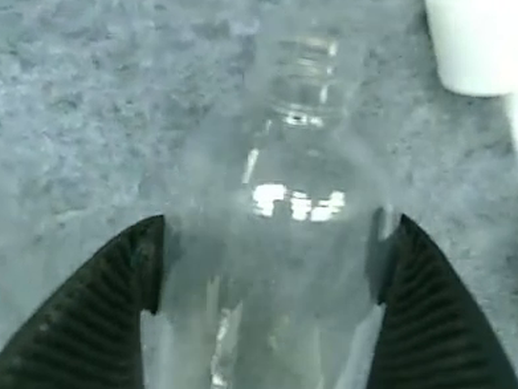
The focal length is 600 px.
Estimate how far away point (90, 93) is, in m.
0.118
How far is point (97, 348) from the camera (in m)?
0.087
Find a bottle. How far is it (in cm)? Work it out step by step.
Location: (280, 222)
Edges: (167, 225), (384, 246)
Apparent size = √((384 - 167)² + (246 - 225)²) = 218 px
True size ≈ 4.6 cm
Depth = focal length × true size / apparent size = 600 × 4.6 / 218 = 12.7 cm
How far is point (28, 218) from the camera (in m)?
0.132
